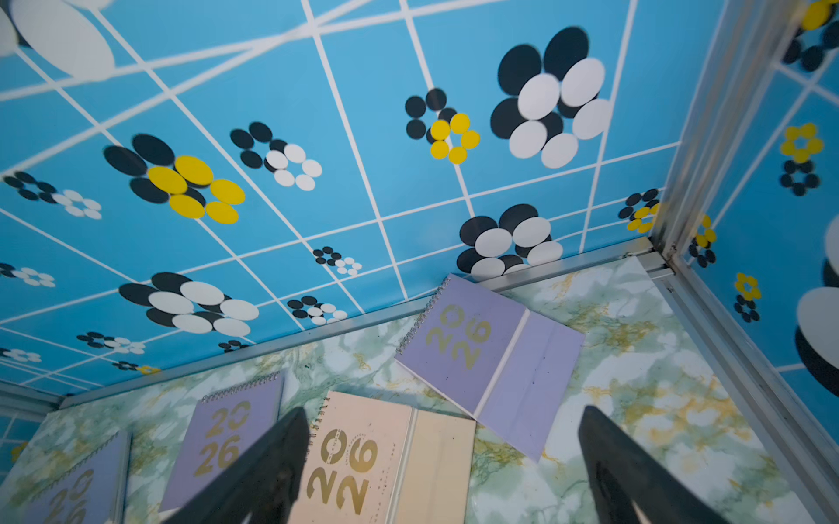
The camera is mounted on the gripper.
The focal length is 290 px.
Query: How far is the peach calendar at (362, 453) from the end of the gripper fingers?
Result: about 33.0 cm
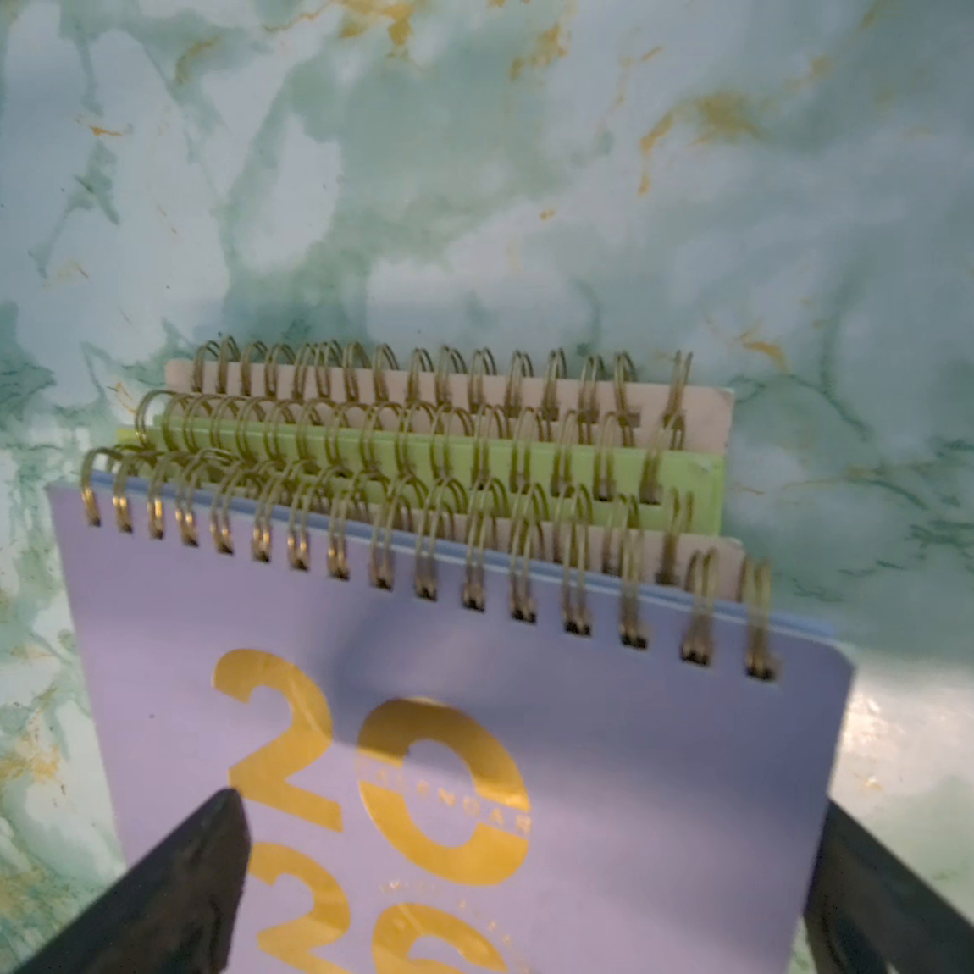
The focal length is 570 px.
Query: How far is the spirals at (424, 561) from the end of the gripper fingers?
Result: about 4.3 cm
